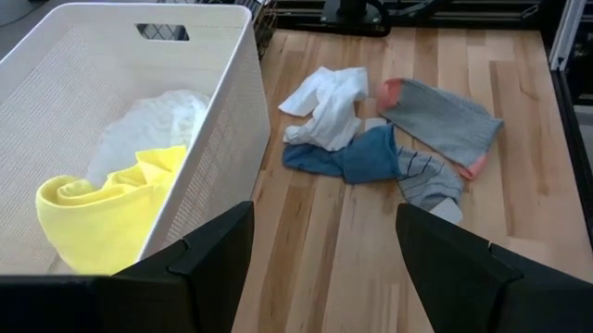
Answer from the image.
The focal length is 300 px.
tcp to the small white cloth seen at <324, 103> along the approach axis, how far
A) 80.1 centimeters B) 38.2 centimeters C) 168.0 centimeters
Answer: B
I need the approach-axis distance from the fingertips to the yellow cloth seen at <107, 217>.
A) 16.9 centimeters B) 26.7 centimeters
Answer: A
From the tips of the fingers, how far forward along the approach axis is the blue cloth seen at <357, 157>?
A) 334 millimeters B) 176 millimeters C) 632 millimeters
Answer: A
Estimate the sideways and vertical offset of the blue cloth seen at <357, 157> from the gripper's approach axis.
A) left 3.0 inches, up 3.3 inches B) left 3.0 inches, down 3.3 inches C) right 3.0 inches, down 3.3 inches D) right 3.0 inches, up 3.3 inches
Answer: C
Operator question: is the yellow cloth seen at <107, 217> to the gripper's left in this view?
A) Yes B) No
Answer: A
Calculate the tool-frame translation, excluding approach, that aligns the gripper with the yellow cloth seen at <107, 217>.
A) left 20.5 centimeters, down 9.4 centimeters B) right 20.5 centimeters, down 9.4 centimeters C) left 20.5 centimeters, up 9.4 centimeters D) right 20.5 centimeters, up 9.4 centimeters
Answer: A
